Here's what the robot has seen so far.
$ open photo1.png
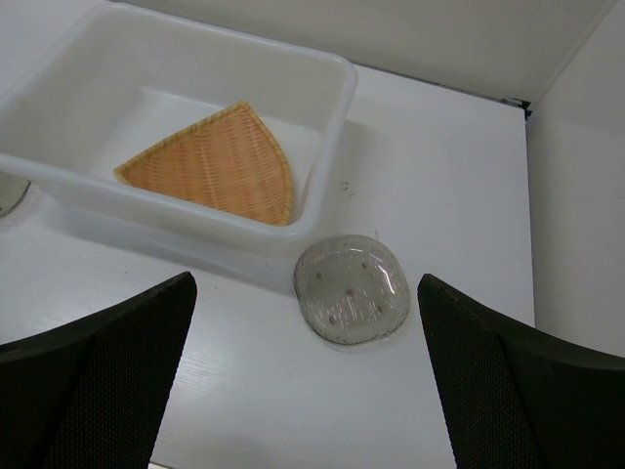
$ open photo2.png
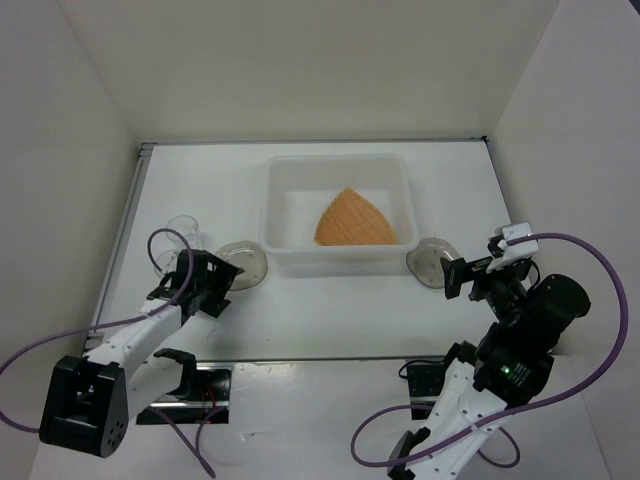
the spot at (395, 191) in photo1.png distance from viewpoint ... 59.4 cm
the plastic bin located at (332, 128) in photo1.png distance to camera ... 47.6 cm
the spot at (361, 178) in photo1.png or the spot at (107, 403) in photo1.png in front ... the spot at (107, 403) in photo1.png
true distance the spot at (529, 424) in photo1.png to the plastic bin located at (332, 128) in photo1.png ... 43.9 cm
